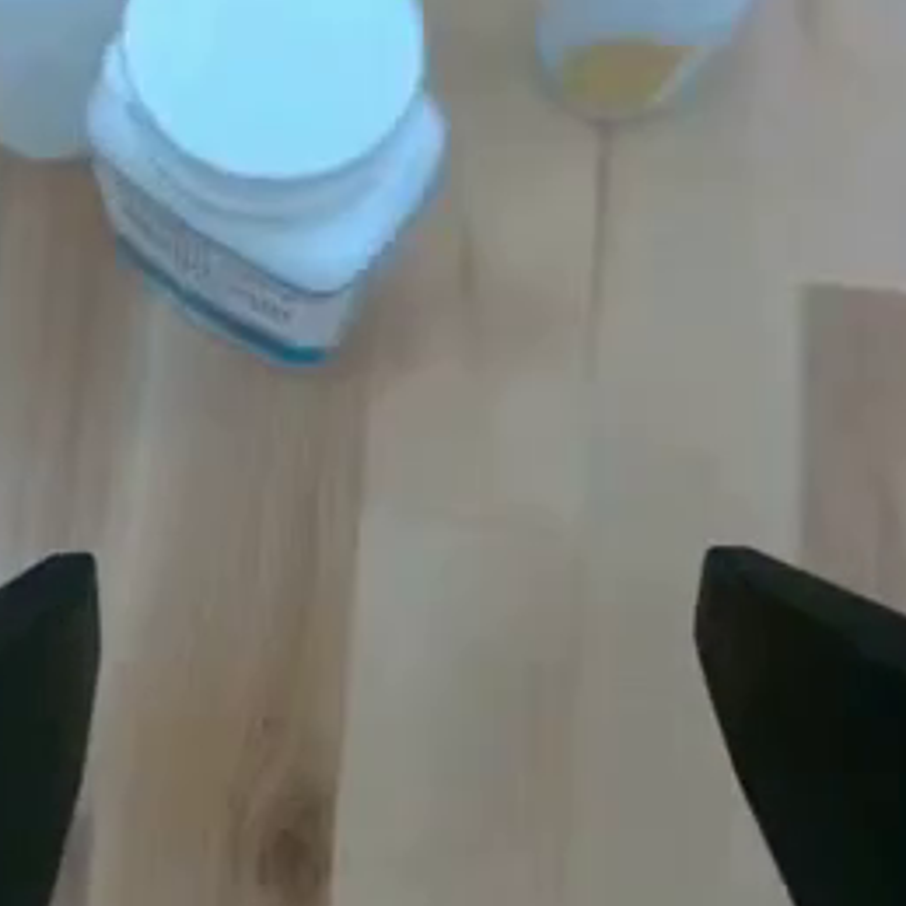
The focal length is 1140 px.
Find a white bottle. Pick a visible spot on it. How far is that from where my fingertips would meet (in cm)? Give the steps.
Where the fingertips would meet: at (399, 605), depth: about 11.0 cm
White bottle: at (264, 113), depth: about 14.1 cm
Forward = object depth - fingertip depth = 14.1 - 11.0 = 3.1 cm
Right of the fingertips: about -1.4 cm
Down from the fingertips: about -5.6 cm
Total distance = sqrt(forward^2 + right^2 + down^2) = sqrt(3.1^2 + (-1.4)^2 + (-5.6)^2) = 6.6 cm
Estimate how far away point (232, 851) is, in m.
0.203
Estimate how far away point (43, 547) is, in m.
0.211
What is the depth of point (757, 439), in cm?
22.5
